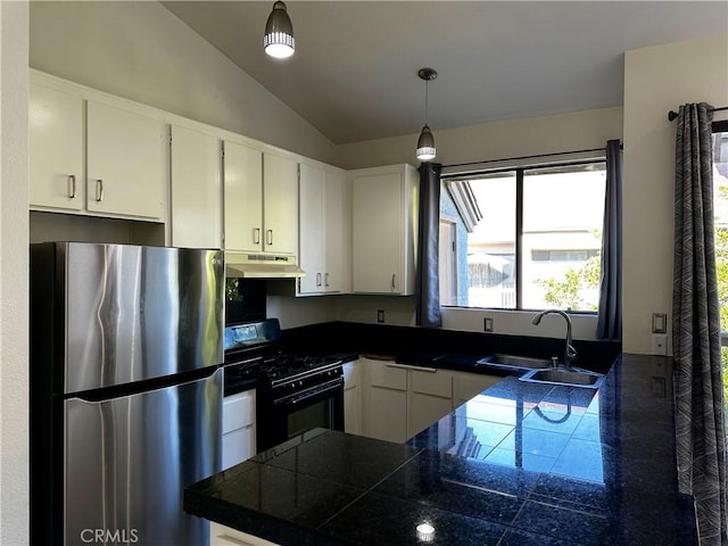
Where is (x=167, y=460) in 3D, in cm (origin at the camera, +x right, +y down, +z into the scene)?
(-88, 84, 217)

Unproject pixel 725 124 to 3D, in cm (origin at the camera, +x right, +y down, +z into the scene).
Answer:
(183, -75, 244)

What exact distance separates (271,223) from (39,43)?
1522mm

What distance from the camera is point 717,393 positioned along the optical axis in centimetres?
230

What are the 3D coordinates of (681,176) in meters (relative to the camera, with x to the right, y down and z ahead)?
(1.63, -0.49, 2.46)

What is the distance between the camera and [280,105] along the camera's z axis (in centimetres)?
372

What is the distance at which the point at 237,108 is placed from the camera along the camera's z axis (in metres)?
3.34

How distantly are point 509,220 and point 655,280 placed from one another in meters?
1.23

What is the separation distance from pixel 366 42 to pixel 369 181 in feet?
3.91

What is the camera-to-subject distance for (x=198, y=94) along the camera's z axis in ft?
10.0

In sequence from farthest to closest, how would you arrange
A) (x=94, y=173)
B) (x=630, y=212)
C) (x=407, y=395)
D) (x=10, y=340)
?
(x=407, y=395) > (x=630, y=212) > (x=94, y=173) > (x=10, y=340)

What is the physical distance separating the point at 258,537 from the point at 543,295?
300cm

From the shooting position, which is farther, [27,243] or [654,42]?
[654,42]

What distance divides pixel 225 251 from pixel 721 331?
9.11 ft

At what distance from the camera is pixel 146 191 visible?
2.42 metres

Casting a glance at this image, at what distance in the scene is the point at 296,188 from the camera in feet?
11.3

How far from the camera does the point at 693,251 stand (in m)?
2.39

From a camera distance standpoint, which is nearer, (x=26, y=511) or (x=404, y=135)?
(x=26, y=511)

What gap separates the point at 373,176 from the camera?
12.7 ft

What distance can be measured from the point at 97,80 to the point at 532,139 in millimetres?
2804

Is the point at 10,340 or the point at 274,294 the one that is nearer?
the point at 10,340

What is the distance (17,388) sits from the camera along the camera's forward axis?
1.22m

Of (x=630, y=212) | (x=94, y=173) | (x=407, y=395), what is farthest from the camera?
(x=407, y=395)
